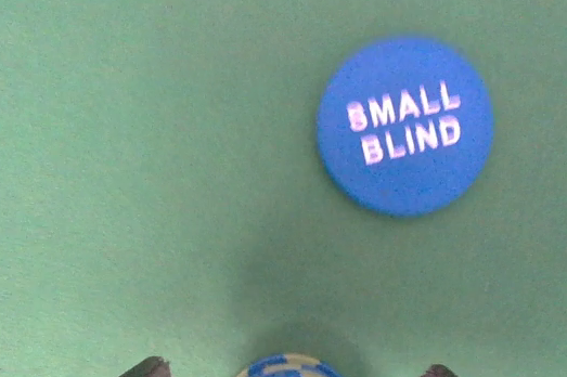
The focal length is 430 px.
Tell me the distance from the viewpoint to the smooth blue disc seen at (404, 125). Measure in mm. ~116 millimetres
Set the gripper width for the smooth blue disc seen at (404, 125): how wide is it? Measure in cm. ~5 centimetres
